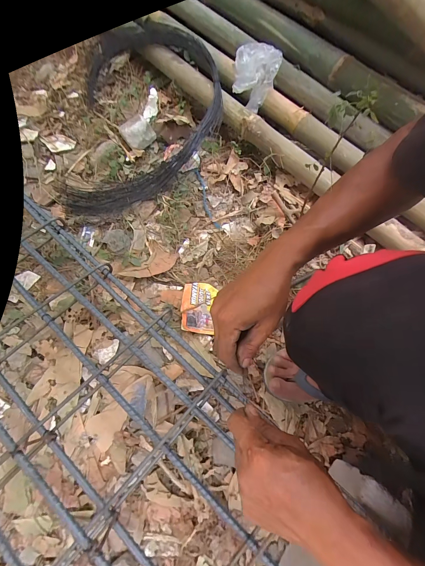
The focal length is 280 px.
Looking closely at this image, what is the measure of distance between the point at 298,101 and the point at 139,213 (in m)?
0.498

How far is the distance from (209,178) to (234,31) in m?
0.418

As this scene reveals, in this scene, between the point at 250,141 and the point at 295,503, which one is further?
the point at 250,141

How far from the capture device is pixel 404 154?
0.949 feet

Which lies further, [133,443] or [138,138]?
[138,138]

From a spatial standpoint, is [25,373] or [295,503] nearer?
[295,503]

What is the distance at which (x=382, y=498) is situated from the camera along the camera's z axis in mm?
401

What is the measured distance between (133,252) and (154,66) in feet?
1.930

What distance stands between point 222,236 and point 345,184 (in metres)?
0.361

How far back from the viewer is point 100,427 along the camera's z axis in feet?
1.645

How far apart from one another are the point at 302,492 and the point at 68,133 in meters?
0.940

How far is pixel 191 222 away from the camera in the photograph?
691 millimetres

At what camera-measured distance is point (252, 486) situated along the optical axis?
0.259 meters

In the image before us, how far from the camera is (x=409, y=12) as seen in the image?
1.683 ft

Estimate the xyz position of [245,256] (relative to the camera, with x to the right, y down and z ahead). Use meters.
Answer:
(0.078, -0.062, 0.645)

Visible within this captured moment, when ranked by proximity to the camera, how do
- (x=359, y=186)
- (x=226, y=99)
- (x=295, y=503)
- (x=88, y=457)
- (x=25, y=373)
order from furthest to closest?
(x=226, y=99), (x=25, y=373), (x=88, y=457), (x=359, y=186), (x=295, y=503)

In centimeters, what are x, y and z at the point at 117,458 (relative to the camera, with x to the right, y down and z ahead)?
(-16.9, 31.0, 48.7)

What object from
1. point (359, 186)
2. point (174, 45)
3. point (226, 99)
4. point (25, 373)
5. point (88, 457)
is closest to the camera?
point (359, 186)

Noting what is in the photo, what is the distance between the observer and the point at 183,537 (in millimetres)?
446

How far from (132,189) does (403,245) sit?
2.110ft

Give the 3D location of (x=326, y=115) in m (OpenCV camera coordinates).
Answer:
(0.281, -0.414, 0.679)

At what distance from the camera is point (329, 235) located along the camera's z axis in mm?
329

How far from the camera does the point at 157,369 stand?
0.446 m
